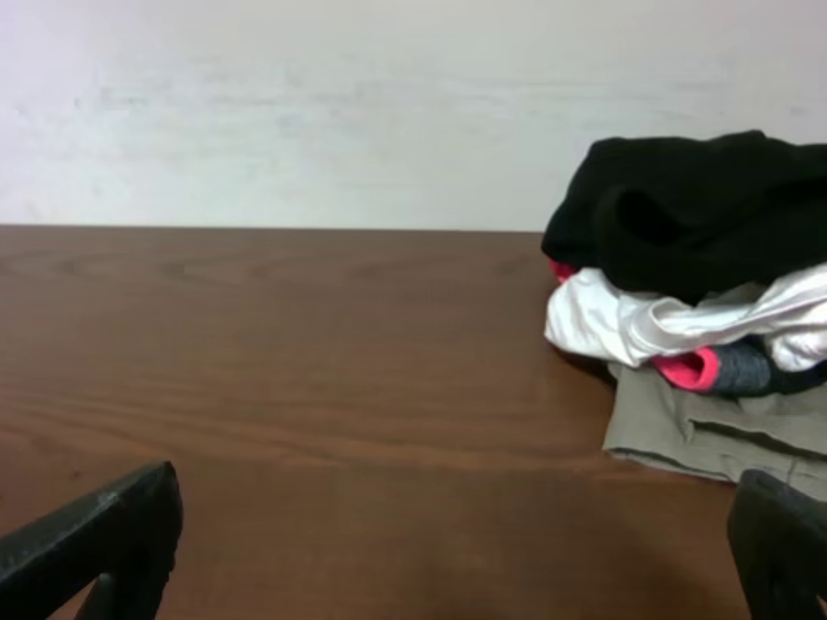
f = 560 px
The lateral correction needed for the black garment at (x=698, y=216) is to the right.
Compared with the fingertips, the cloth at (x=822, y=310) sits off to the side by 19.0 centimetres right.
